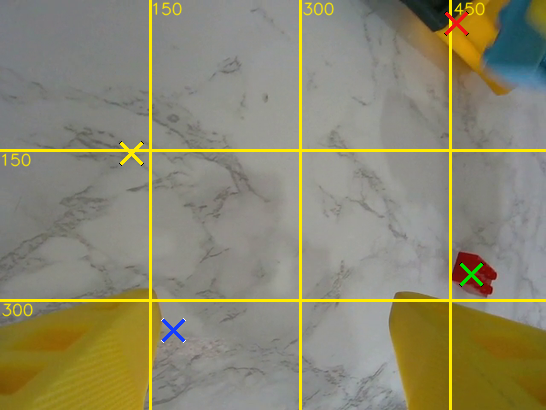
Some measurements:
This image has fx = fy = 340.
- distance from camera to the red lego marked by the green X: 33.0 cm
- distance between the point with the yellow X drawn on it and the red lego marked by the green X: 33.1 cm
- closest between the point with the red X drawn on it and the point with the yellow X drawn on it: the point with the yellow X drawn on it
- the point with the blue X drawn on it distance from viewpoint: 17.5 cm
